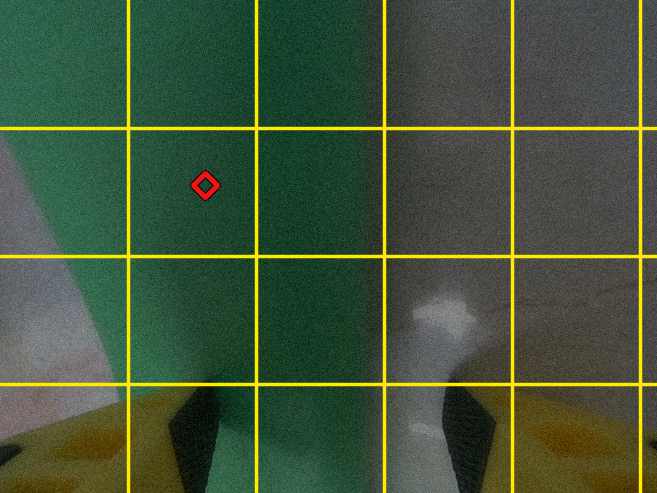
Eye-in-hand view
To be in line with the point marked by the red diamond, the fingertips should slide 29 millimeters to the left.
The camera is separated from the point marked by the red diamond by 94 millimeters.
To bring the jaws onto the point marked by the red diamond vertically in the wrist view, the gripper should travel 44 millimeters up.
